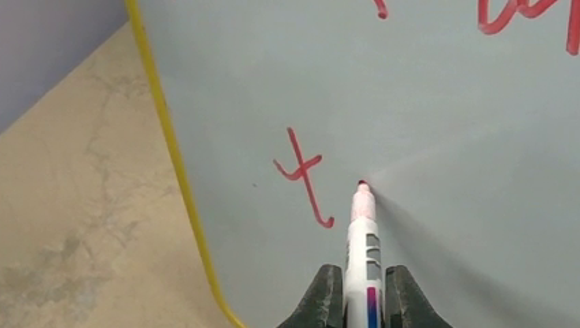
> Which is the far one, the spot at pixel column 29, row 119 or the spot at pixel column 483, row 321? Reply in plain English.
I think the spot at pixel column 29, row 119.
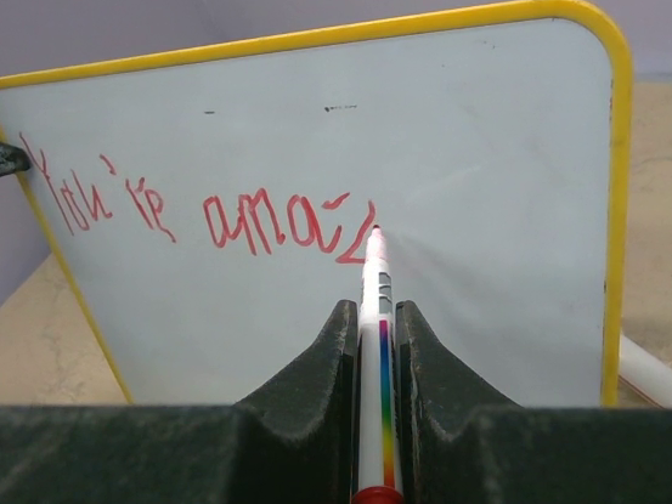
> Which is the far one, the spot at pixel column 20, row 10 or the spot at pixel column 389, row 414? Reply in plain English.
I think the spot at pixel column 20, row 10.
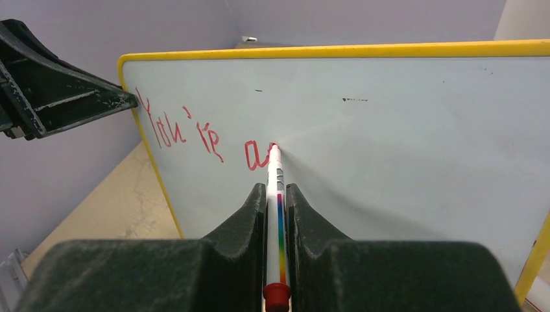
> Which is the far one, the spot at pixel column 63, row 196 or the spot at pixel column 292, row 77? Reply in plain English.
I think the spot at pixel column 63, row 196.
